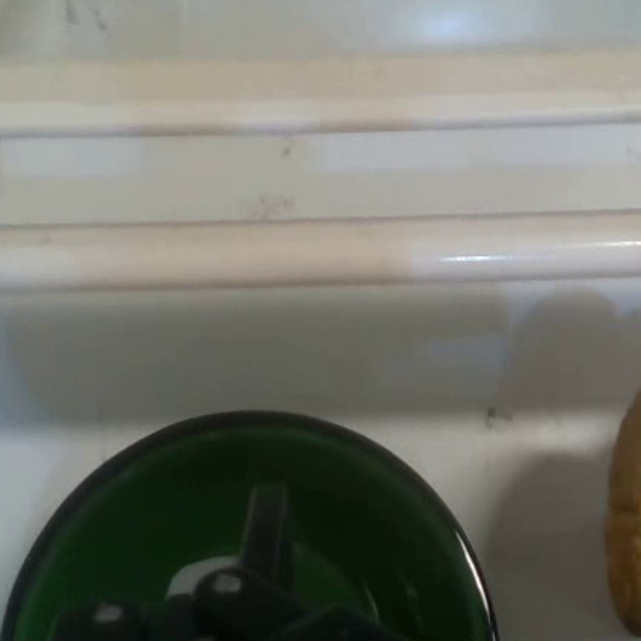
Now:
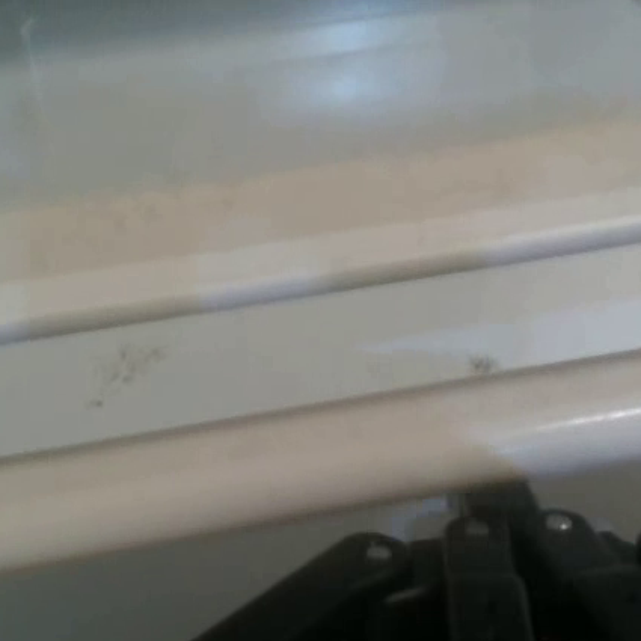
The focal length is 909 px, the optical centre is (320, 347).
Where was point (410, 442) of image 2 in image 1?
[469, 242]
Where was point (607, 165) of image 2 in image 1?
[617, 74]
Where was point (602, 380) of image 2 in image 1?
[599, 222]
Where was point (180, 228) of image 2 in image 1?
[350, 82]
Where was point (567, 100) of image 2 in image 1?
[630, 48]
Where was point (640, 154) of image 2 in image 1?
[640, 71]
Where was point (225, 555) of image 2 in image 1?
[319, 351]
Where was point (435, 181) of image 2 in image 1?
[509, 72]
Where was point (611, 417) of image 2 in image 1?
[600, 244]
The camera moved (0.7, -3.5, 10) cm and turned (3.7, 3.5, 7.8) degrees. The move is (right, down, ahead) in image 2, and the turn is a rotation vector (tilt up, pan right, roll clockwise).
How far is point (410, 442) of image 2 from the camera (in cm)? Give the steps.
In image 1: (469, 242)
Lens distortion: small
With the camera's turn undone = (469, 242) rotated by (-3.7, -3.5, -7.8) degrees = (401, 286)
Parallax in y = 286 - 442 = -156 px
Pixels from centre = 286 - 347 = -61 px
Depth = (focal length × move down - pixels from centre × move ahead) / parallax = (909 × (-3.5) - (-61) × 10) / (-156) = (-3181.5 - (-610)) / (-156) = -2571.5 / (-156) = 16.5 cm
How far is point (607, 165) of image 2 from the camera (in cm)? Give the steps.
In image 1: (617, 74)
Lens distortion: small
With the camera's turn undone = (617, 74) rotated by (-3.7, -3.5, -7.8) degrees = (518, 108)
Parallax in x = 518 - 607 = -89 px
Pixels from centre = 518 - 320 = 198 px
Depth = (focal length × move right - pixels from centre × move ahead) / parallax = (909 × 0.7 - 198 × 10) / (-89) = (636.3 - 1980) / (-89) = -1343.7 / (-89) = 15.1 cm
